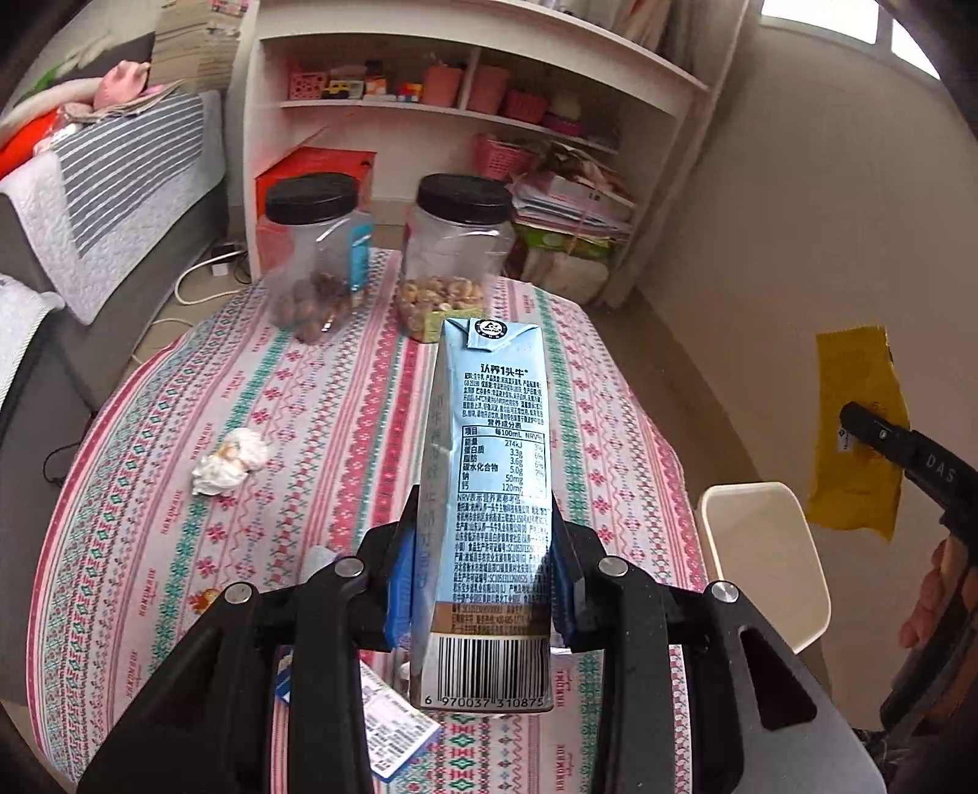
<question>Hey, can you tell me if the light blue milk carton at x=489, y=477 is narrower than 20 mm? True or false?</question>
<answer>False.</answer>
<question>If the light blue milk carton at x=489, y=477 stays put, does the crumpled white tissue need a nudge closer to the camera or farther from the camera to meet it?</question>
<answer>closer</answer>
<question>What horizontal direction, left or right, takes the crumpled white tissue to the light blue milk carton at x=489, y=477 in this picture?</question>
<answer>right</answer>
